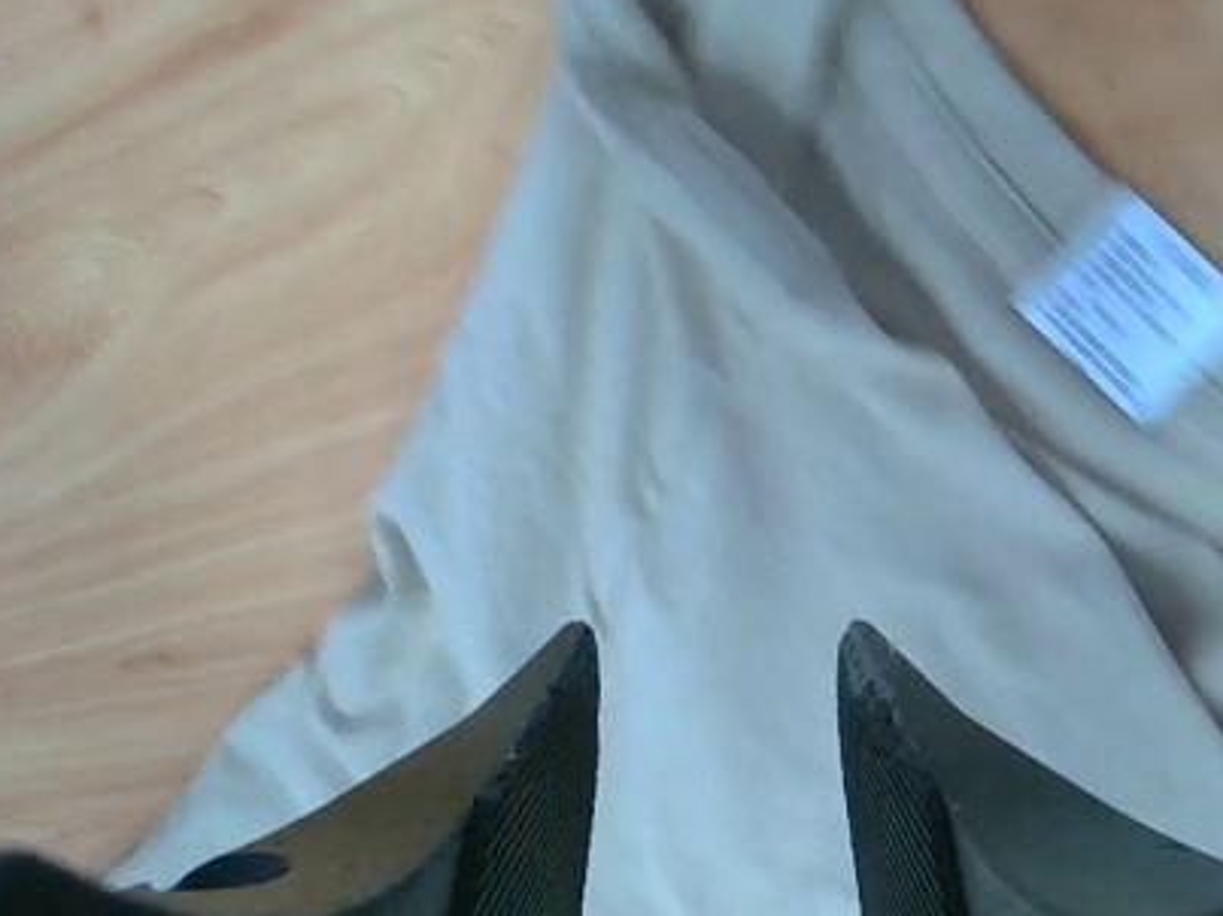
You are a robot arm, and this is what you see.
<question>The tan t-shirt @ 751,410 doesn't move. Which way, right or left, does the small white label need to travel in the image to reach it?</question>
<answer>left</answer>
<question>Is the small white label too wide for a parallel gripper with a 6 centimetres stroke?</question>
<answer>No.</answer>
